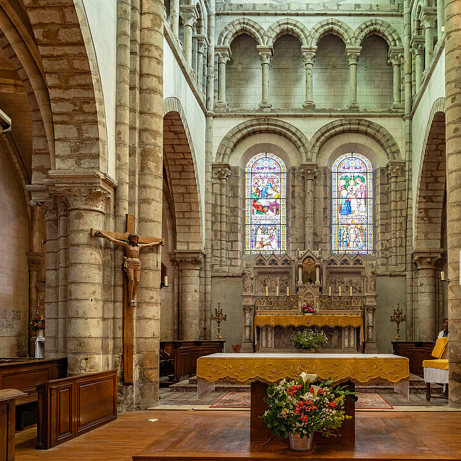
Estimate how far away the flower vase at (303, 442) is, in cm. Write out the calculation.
Endpoints: (289, 440), (312, 440)
Physical size ≈ 24.2 cm
Apparent size = 312 − 289 = 23 px
Focal length ≈ 680 px
Depth = focal length × physical size / apparent size = 680 × 24.2 / 23 = 715.5 cm
